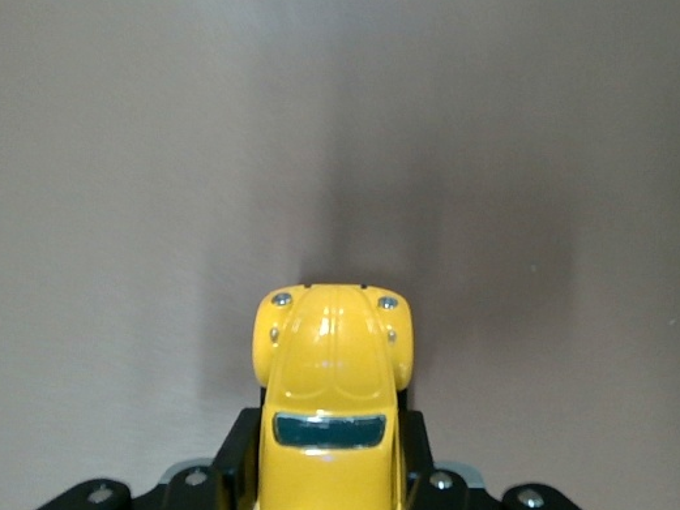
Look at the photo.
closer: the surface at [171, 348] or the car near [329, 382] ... The car near [329, 382].
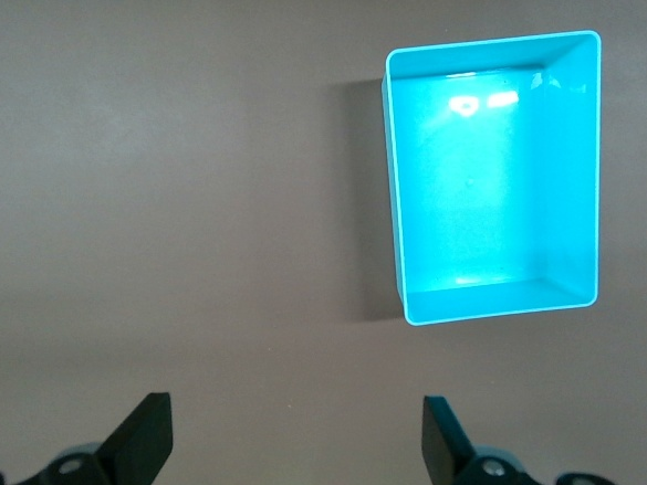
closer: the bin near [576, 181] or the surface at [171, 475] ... The bin near [576, 181].
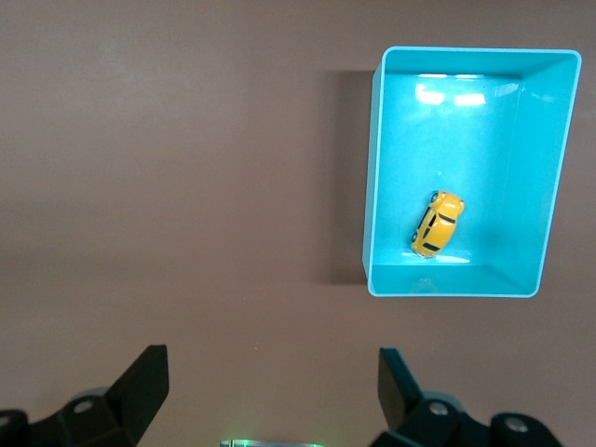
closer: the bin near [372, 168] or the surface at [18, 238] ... The bin near [372, 168].
